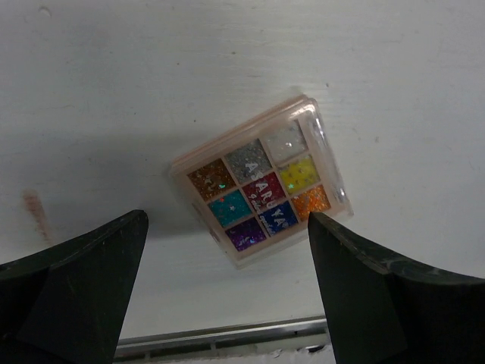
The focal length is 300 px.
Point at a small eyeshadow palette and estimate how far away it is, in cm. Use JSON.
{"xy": [255, 182], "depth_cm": 14.9}
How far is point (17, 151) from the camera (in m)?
0.128
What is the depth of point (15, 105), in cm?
11.9
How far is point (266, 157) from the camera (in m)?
0.145
